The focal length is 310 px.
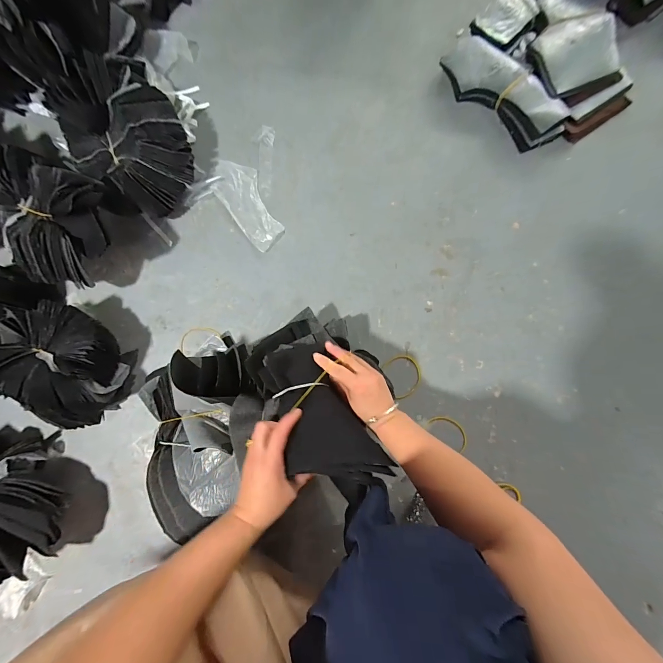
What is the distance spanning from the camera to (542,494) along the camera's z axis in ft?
1.715

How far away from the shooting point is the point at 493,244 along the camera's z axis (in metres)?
0.588

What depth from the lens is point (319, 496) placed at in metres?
0.550

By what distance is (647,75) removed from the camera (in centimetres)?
61.9

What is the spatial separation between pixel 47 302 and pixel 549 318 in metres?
0.885

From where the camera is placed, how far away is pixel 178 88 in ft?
2.156

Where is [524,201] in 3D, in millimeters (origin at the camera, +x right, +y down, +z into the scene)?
(379, -257, 600)

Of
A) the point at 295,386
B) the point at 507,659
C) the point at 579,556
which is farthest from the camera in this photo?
the point at 579,556

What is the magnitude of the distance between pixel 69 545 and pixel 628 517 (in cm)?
98.1

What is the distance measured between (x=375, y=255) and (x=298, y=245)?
0.153 metres

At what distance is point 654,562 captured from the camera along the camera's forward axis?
50.2 cm

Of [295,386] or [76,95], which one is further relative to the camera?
[76,95]

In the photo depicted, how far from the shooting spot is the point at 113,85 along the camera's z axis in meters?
0.551

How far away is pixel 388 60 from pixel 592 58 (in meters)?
0.384

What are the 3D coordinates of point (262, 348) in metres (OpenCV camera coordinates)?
(-0.107, 0.027, 0.472)

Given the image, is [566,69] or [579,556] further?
[566,69]

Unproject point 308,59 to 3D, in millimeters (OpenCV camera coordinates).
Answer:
(-49, -580, 651)

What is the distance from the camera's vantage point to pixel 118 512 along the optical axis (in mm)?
558

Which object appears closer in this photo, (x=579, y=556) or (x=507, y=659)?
(x=507, y=659)

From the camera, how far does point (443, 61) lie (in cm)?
60.9

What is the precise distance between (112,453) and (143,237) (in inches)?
16.54

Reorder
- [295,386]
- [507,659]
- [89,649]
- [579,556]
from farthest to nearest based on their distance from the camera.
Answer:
[579,556] > [295,386] > [89,649] > [507,659]

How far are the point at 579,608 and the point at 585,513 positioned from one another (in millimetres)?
390
